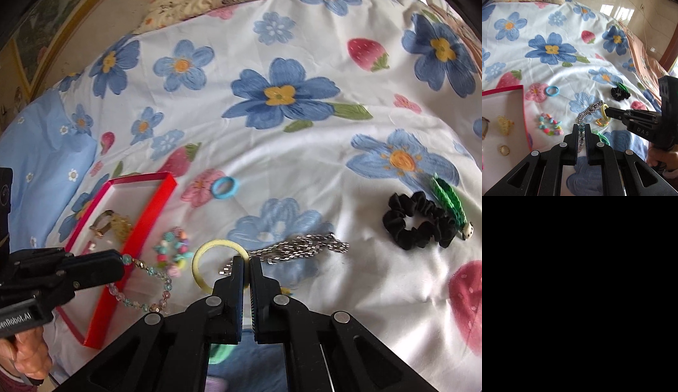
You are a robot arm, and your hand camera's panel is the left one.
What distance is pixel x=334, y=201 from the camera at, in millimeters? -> That's 201 mm.
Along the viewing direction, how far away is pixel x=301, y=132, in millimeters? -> 304 mm from the camera.
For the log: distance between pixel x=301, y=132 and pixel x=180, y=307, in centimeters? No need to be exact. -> About 30 cm apart.
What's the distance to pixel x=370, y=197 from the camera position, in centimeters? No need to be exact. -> Close to 18 cm.
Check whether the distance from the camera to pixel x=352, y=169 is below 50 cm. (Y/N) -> Y.
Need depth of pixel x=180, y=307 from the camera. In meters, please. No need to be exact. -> Depth: 0.17 m.
